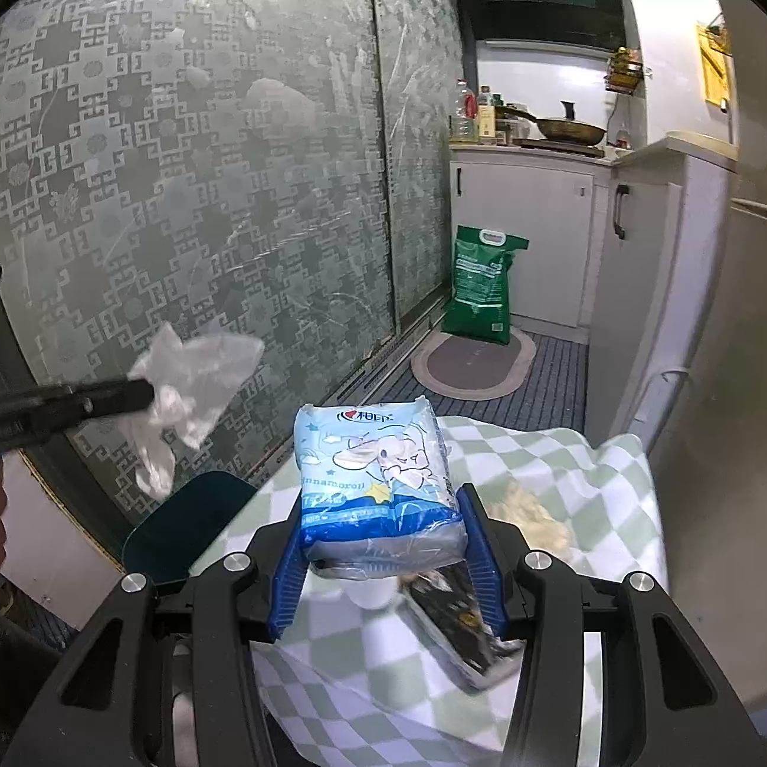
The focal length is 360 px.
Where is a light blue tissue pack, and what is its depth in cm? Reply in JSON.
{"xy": [379, 501], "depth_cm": 10.3}
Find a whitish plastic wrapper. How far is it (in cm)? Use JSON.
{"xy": [196, 376], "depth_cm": 18.3}
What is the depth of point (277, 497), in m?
0.247
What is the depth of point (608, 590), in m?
0.068
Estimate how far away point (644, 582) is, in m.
0.060
